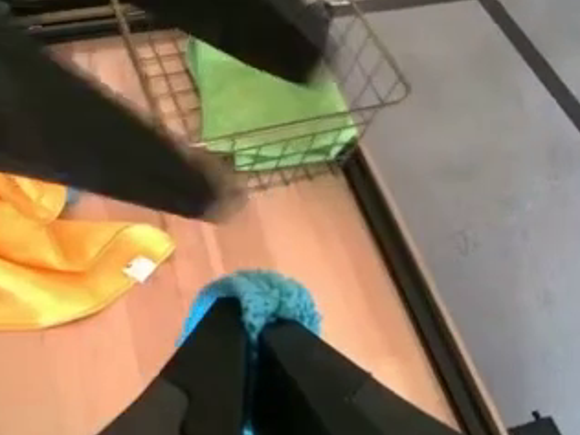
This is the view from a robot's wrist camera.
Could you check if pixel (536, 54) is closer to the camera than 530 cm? yes
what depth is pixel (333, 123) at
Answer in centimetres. 59 cm
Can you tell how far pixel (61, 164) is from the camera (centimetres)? 10 cm
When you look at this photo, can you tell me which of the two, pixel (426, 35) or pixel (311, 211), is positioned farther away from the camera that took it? pixel (426, 35)
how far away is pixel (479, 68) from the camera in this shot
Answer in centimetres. 208 cm
